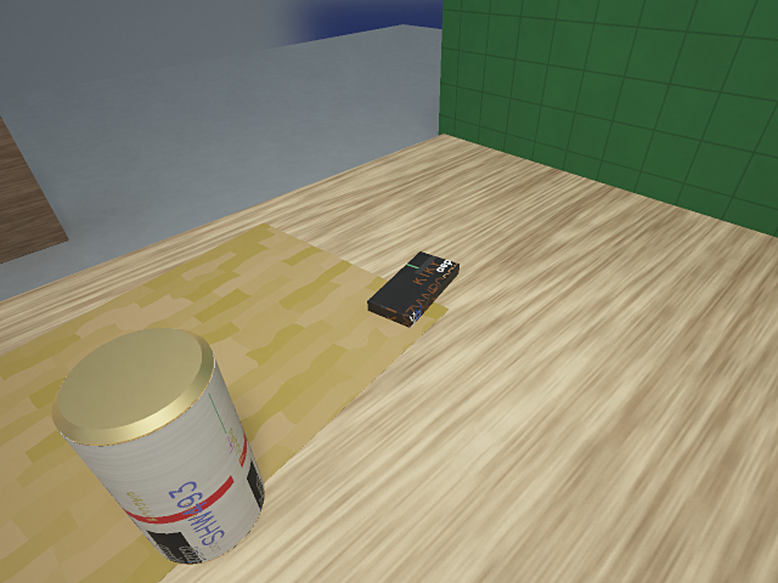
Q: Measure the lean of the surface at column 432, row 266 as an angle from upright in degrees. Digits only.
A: 90
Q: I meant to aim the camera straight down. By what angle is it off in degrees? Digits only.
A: 52
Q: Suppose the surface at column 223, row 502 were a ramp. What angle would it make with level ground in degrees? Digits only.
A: 90
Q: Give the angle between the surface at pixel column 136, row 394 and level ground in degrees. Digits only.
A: 0
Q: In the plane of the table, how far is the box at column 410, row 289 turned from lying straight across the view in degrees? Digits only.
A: 57
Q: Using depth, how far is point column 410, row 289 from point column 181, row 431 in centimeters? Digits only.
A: 25.6
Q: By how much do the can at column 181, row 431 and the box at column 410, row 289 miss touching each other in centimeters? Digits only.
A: 16.5
